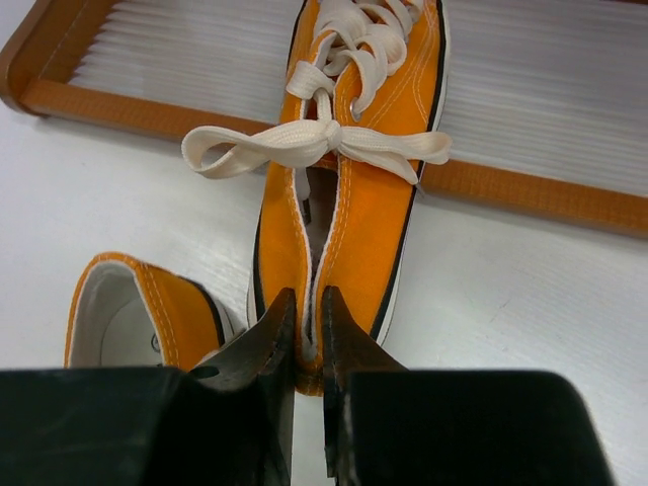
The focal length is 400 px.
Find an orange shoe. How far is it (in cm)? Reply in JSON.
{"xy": [138, 314], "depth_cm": 20.2}
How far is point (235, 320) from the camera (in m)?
0.219
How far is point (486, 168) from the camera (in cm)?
21.8
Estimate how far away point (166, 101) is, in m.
0.272
